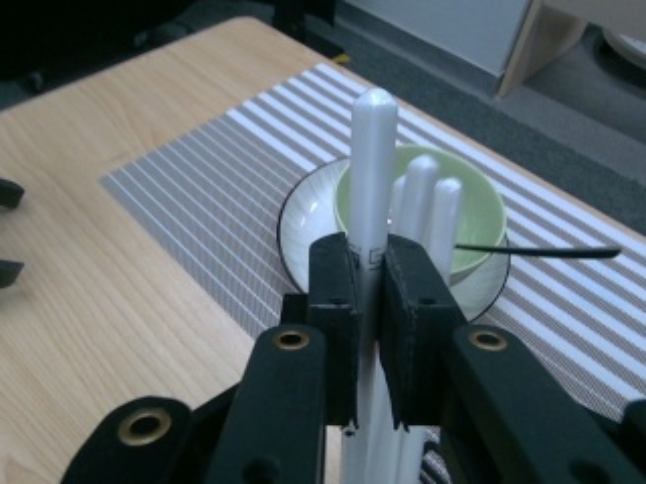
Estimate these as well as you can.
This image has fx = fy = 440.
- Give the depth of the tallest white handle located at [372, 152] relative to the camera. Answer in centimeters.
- About 8.6 cm
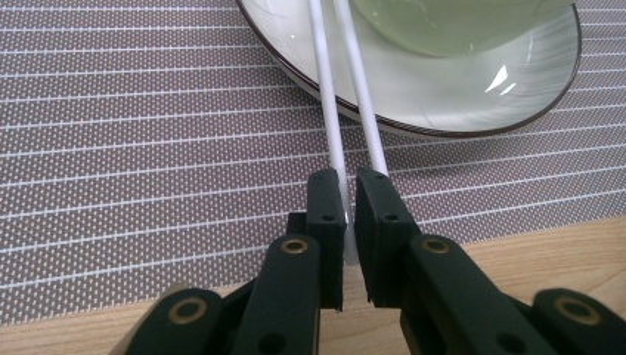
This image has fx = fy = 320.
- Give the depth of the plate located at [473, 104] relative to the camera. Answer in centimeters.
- About 16.2 cm
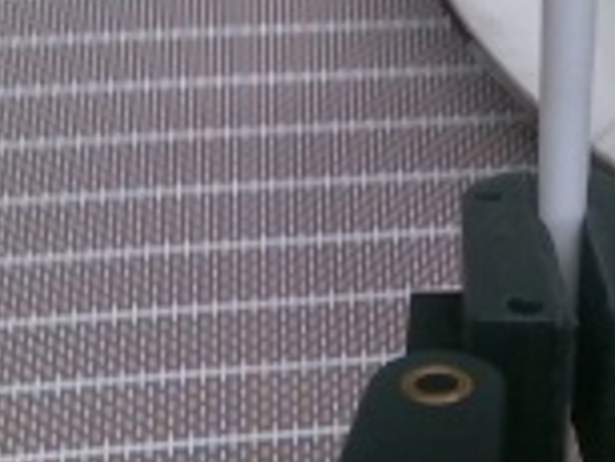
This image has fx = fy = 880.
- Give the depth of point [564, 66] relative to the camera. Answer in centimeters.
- About 8.9 cm
